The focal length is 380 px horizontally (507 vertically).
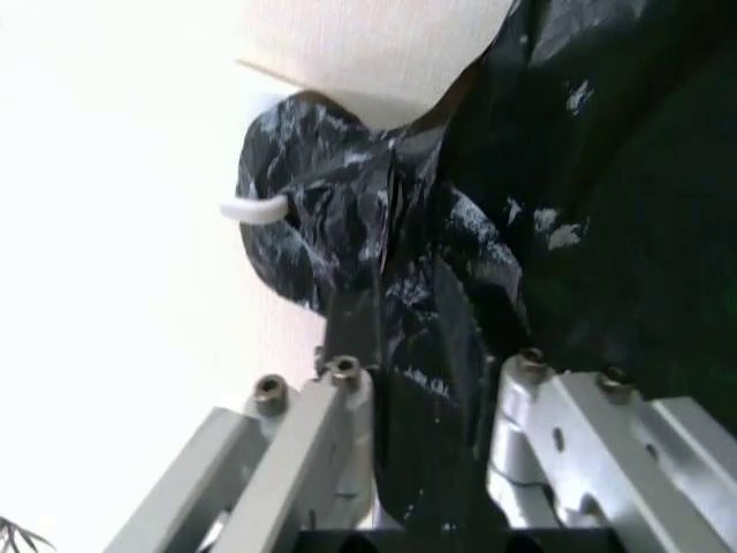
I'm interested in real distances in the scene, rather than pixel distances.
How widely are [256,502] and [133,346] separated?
0.249 metres

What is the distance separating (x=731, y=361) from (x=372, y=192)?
0.118 meters

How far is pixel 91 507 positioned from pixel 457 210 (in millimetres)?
496

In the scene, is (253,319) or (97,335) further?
(97,335)

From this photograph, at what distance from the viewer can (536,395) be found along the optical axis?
86 mm

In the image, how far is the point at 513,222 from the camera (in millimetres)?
118

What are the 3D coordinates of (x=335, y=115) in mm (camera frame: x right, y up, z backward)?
(-10, 42, -129)

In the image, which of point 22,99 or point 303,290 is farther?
point 22,99

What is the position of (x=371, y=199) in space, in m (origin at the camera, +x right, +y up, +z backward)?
(0.002, 0.019, -0.123)

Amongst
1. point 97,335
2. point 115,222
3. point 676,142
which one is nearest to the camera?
point 676,142

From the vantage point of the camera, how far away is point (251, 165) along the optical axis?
0.462 ft

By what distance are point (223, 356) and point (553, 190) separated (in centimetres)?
20.7

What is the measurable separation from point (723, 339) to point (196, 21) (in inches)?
8.10

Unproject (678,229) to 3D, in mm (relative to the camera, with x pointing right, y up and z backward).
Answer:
(96, 11, -112)

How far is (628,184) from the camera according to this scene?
111 millimetres

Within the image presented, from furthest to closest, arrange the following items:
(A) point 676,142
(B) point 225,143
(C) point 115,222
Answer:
(C) point 115,222
(B) point 225,143
(A) point 676,142

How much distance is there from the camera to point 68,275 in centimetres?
24.5

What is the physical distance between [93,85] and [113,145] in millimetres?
22

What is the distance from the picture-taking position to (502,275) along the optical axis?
4.73 inches

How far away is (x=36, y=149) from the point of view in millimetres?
203

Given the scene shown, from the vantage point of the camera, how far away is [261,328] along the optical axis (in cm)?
22.3

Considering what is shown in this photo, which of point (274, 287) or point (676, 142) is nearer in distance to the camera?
point (676, 142)

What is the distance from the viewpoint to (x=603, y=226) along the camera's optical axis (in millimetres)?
114
